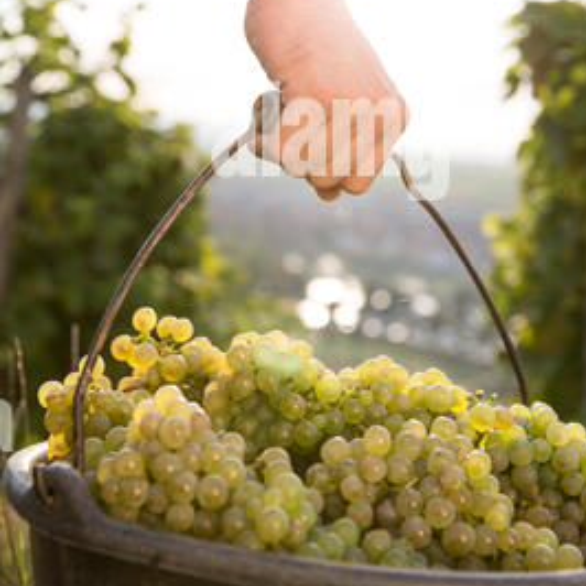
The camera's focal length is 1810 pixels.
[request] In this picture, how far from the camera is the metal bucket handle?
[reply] The metal bucket handle lies at roughly 106.5 centimetres from the camera.
